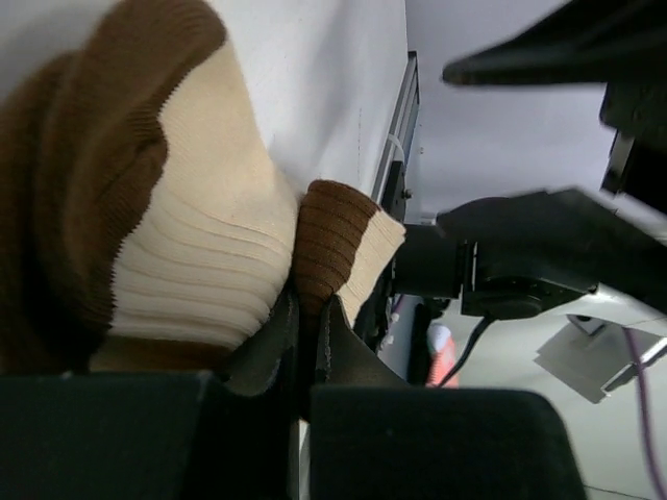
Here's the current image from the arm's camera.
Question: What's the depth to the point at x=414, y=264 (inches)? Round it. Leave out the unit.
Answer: 13

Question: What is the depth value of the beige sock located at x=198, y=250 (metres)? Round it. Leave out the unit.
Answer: 0.10

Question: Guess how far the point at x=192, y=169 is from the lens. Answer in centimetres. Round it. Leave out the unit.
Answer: 10

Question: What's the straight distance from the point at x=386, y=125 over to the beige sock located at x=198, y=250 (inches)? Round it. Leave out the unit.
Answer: 12

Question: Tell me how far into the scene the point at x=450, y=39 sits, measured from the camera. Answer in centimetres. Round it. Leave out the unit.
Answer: 49

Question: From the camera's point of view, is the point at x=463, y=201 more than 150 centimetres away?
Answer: No.

